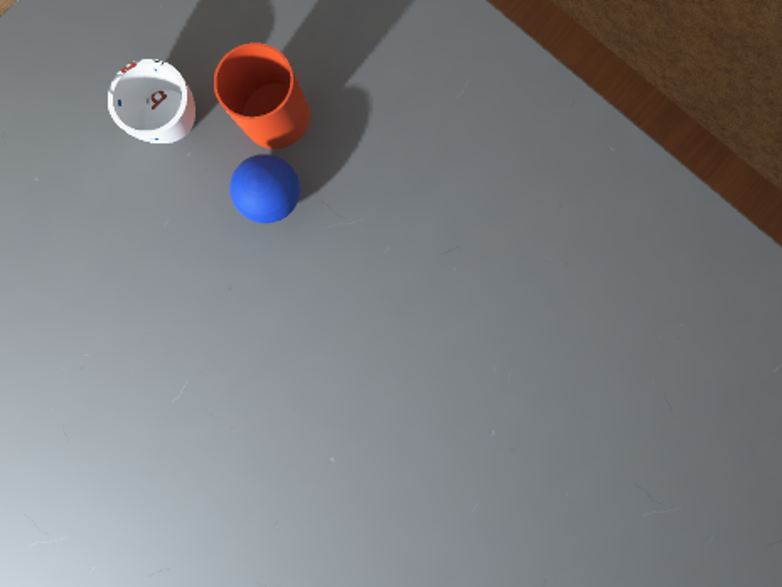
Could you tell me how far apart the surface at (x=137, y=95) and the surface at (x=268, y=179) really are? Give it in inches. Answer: 4.5
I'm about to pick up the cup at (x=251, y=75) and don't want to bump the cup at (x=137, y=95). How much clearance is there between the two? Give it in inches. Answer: 0.9
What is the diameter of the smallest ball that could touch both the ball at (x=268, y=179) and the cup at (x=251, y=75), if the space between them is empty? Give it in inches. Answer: 0.4
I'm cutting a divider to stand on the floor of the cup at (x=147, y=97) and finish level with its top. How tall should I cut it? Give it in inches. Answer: 1.2
